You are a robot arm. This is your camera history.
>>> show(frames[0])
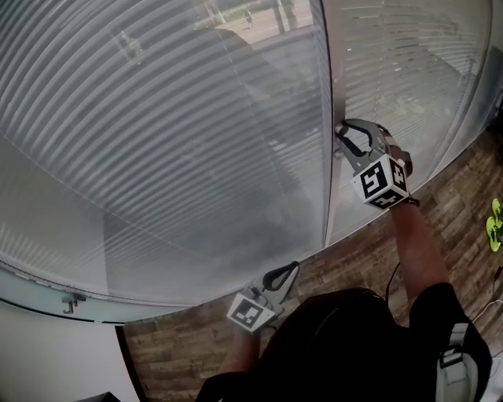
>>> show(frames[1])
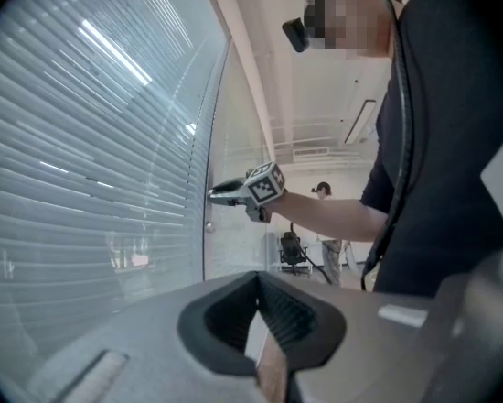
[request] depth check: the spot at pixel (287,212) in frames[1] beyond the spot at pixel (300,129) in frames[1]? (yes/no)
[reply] no
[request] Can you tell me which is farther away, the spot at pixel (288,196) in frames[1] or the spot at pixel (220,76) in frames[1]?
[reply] the spot at pixel (220,76) in frames[1]
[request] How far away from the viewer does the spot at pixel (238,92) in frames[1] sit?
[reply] 30.0 inches
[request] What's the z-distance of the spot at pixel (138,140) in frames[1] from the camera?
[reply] 8.0 inches
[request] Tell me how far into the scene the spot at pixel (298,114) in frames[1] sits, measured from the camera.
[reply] 100.4 inches
